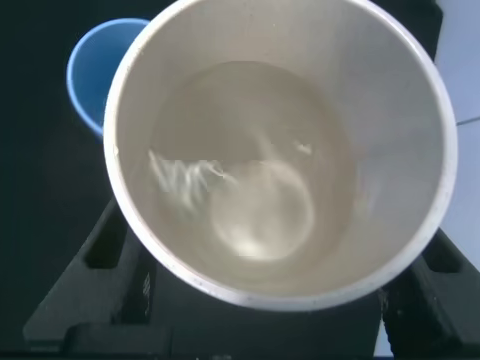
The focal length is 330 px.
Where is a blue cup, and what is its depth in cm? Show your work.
Location: (102, 46)
Edges: (79, 114), (117, 19)
Apparent size = √((117 − 79)² + (114 − 19)²) = 102 px
Real size ≈ 6.2 cm
Depth = focal length × real size / apparent size = 330 × 6.2 / 102 = 20.1 cm
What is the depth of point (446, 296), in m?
0.071
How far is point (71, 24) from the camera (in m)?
0.290
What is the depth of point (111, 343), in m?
0.061
